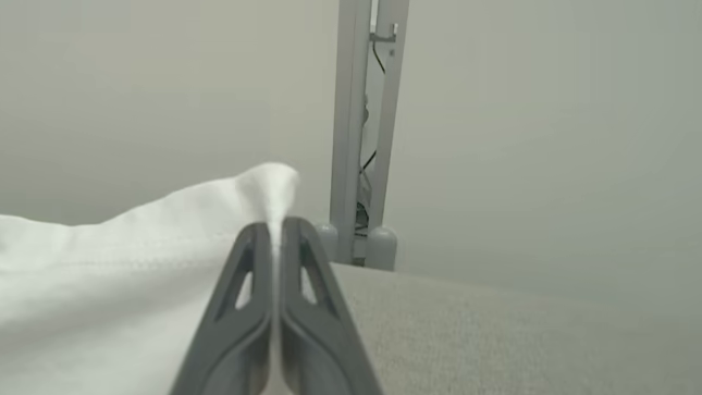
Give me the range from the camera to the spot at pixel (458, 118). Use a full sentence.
The distance from the camera to the spot at pixel (458, 118) is 65.3 centimeters.
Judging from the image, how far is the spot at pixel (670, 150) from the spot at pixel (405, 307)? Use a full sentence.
distance from the spot at pixel (670, 150) to the spot at pixel (405, 307) is roughly 40.8 centimeters
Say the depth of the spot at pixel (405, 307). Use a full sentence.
The spot at pixel (405, 307) has a depth from the camera of 39.7 centimeters.
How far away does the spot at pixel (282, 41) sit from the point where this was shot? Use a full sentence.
In this image, the depth of the spot at pixel (282, 41) is roughly 63.4 centimeters.
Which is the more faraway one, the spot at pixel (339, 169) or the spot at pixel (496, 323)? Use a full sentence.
Out of the spot at pixel (339, 169) and the spot at pixel (496, 323), the one further from the camera is the spot at pixel (339, 169).
